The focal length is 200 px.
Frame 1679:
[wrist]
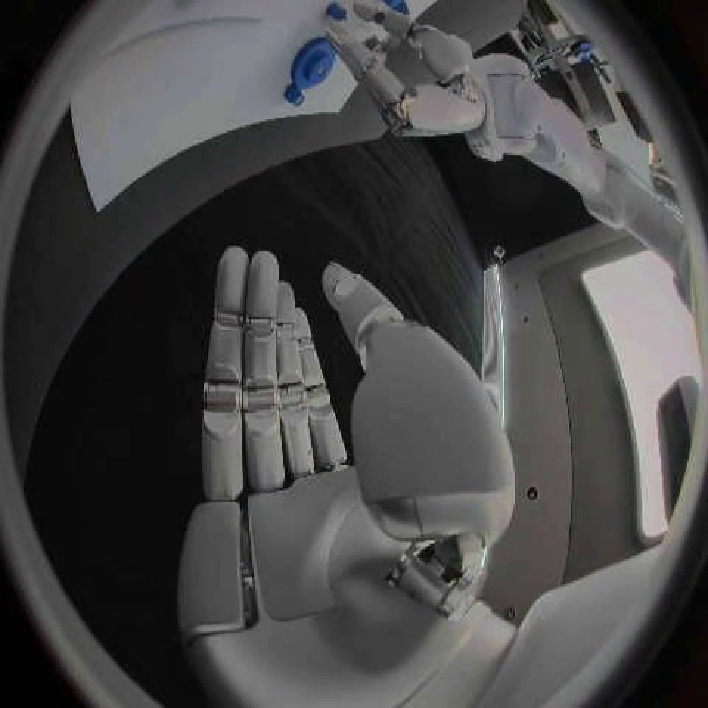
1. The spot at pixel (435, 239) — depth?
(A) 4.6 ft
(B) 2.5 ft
A
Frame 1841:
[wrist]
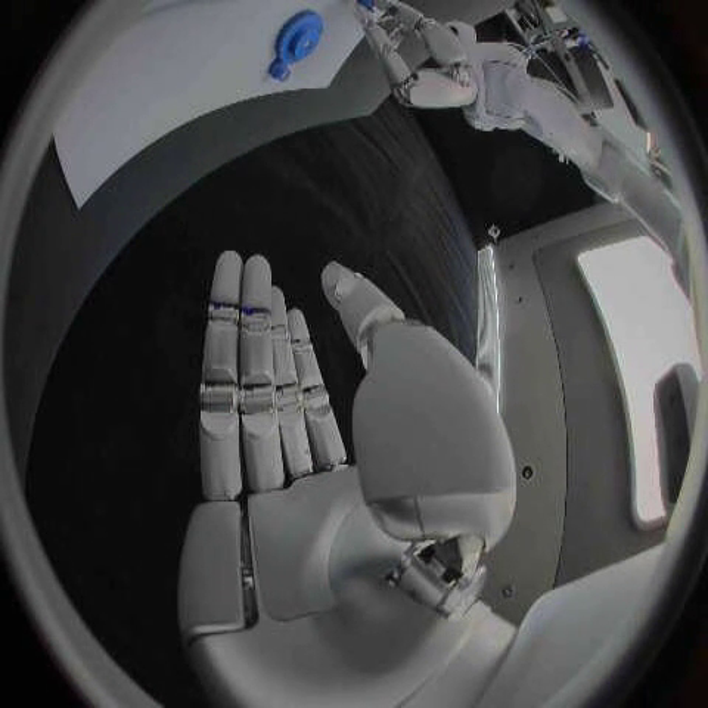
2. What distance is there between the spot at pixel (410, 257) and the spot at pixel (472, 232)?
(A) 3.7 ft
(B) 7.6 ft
B
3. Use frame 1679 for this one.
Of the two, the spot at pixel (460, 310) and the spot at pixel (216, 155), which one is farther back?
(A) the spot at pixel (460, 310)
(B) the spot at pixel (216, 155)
A
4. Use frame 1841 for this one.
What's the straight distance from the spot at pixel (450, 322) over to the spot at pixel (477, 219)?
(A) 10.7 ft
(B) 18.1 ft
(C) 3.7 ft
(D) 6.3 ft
D
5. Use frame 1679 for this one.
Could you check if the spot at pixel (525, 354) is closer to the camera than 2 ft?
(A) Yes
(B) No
B
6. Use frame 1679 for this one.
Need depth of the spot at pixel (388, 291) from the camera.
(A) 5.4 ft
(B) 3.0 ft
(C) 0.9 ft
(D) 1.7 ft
B
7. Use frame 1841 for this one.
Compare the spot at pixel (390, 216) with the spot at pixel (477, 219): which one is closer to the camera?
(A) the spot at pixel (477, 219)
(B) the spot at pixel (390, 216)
B
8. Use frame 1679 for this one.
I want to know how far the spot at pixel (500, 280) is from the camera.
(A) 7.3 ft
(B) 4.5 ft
A
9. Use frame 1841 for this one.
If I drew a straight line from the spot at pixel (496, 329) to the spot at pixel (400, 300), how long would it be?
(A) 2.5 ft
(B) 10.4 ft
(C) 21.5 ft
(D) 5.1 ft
D
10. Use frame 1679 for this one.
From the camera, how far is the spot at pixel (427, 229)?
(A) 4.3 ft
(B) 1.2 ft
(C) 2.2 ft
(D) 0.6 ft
A
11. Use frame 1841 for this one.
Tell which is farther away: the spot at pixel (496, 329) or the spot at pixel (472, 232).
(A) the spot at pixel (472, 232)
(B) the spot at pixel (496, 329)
A
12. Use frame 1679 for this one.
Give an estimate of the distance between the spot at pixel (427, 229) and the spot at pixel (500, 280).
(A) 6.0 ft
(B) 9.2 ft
A
